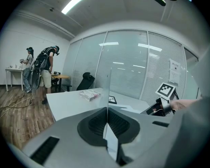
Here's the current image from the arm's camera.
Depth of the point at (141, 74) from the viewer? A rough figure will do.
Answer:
Around 0.84 m.
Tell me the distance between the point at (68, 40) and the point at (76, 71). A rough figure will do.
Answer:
Around 2.11 m.
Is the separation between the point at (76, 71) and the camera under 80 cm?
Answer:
no
